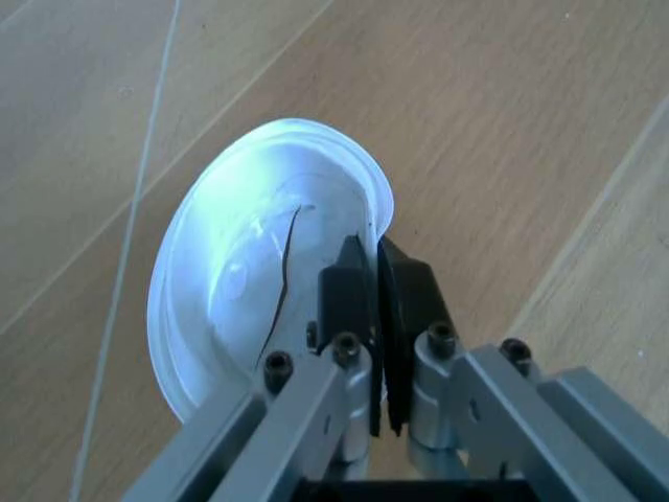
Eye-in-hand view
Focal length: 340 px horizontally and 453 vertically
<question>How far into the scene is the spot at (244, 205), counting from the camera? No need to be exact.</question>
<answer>Approx. 0.15 m.</answer>
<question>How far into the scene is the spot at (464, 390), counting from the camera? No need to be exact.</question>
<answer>Approx. 0.08 m.</answer>
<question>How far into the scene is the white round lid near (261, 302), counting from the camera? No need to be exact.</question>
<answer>Approx. 0.15 m.</answer>
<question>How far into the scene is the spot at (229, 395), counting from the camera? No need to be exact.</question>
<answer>Approx. 0.08 m.</answer>
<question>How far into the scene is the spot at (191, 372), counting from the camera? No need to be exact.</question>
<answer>Approx. 0.14 m.</answer>
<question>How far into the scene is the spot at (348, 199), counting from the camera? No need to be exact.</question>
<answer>Approx. 0.15 m.</answer>
